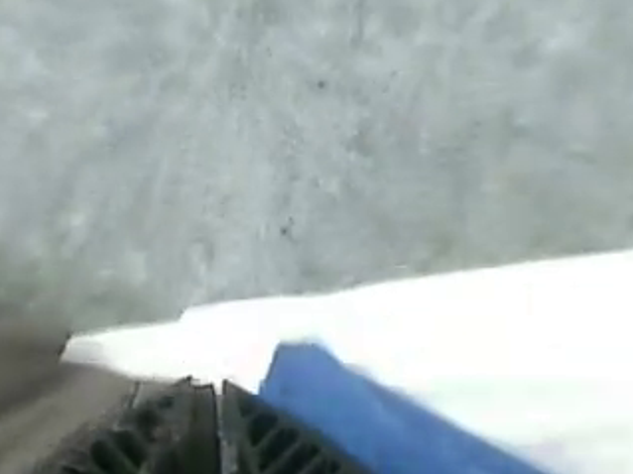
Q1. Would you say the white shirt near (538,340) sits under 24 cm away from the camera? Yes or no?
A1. yes

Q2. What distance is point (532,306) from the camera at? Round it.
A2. 16 cm

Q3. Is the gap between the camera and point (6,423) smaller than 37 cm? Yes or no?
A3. yes

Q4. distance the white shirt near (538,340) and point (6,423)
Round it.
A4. 9 cm

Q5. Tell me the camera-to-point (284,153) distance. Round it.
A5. 15 cm

